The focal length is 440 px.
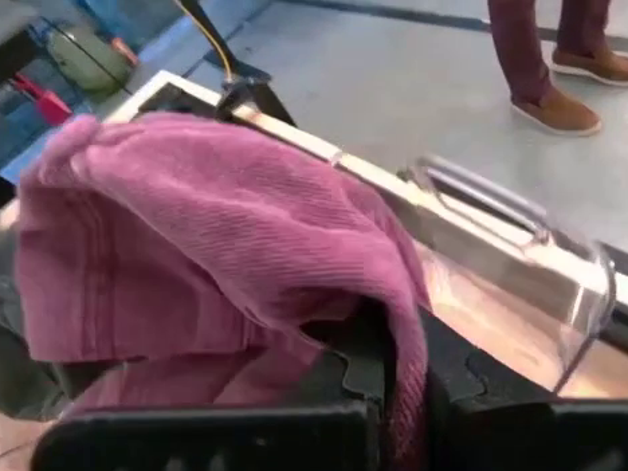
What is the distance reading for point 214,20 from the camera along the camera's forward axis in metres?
3.107

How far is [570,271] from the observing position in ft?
0.769

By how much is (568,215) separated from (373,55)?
128.1 centimetres

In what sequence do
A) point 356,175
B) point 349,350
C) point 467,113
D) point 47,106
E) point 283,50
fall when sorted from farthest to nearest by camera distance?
point 47,106 > point 283,50 > point 467,113 > point 356,175 > point 349,350

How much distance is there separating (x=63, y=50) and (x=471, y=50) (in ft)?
8.711

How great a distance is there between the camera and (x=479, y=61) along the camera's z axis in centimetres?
173.2

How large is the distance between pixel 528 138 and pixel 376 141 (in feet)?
1.860

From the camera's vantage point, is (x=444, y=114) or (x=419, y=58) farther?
(x=419, y=58)

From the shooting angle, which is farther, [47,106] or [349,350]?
[47,106]

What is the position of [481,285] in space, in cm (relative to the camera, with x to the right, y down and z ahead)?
(11.2, 3.3, 28.3)

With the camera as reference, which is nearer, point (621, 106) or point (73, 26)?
point (621, 106)

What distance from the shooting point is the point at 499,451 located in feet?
0.147

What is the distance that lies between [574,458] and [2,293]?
0.298 meters

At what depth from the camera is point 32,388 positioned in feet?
0.975

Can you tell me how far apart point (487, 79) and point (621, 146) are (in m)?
0.591

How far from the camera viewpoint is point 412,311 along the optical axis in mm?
84

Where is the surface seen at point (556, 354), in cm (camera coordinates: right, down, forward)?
(14.1, 6.9, 24.1)

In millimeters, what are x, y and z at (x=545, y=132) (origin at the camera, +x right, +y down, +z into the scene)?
(769, -344, 1388)

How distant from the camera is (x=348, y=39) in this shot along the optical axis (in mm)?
2258

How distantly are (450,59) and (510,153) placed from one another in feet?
2.074

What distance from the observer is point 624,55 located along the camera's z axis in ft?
4.650

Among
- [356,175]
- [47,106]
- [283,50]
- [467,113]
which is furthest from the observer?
[47,106]

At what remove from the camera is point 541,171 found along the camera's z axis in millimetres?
1309
